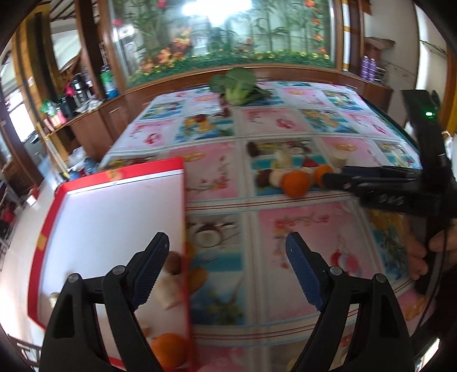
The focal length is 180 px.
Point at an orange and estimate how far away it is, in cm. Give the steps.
Pixel: (296, 184)
Endpoints: (288, 196), (302, 171)
Apparent size = √((302 - 288)² + (196 - 171)²) = 29 px
Real size ≈ 3.4 cm
Distance from the camera = focal length · real size / apparent size = 180 · 3.4 / 29 = 21.1 cm
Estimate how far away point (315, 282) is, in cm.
6.3
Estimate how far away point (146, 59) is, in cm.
97.3
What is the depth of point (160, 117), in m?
0.436
